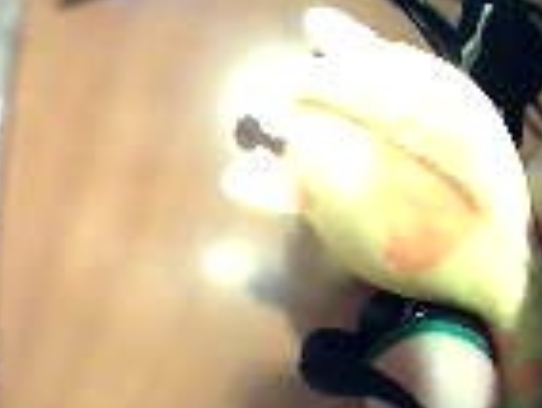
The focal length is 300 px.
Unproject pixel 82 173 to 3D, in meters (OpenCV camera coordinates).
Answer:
(-0.116, -0.023, 0.163)

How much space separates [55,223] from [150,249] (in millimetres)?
76

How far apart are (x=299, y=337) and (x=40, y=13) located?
320mm

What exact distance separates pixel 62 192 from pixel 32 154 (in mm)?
48

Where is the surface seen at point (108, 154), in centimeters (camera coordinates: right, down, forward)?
(-9.5, -3.4, 16.3)

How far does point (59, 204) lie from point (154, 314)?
101 mm

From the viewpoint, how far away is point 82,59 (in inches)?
6.88

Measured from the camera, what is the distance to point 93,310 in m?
0.151

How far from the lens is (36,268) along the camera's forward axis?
15.7cm

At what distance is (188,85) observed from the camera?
0.164m

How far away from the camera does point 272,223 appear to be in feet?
0.500

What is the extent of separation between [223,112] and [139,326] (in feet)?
0.424

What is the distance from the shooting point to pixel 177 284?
152 mm

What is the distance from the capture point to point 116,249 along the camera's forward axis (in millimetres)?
155

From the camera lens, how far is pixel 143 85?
0.548 ft

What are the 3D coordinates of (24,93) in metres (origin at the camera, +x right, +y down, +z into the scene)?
(-0.184, -0.102, 0.177)

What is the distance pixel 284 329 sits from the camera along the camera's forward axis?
0.145 m

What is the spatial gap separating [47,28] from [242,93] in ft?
0.607
